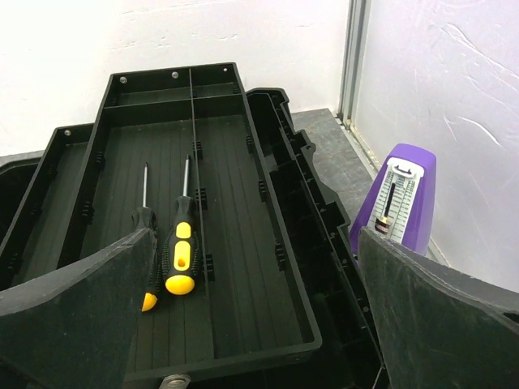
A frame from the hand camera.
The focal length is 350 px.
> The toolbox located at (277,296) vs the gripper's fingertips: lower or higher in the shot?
The toolbox located at (277,296) is lower in the shot.
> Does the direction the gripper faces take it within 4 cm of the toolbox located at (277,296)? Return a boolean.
False
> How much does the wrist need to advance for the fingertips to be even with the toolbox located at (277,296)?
It's 1.3 cm.
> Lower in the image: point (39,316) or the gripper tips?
In the image, point (39,316) appears lower than the gripper tips.
